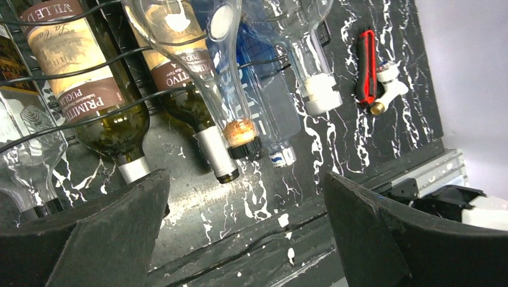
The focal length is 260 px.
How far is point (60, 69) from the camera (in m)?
0.22
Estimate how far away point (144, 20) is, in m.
0.21
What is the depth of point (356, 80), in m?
0.49
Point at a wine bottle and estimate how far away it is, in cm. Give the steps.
Location: (184, 104)
Edges: (150, 50), (232, 180)
Span in pixels = √((232 − 150)² + (180 − 50)²) = 154 px
Physical span ≈ 16.9 cm
Distance from the camera = focal length × physical span ÷ span in pixels = 260 × 16.9 ÷ 154 = 28.5 cm
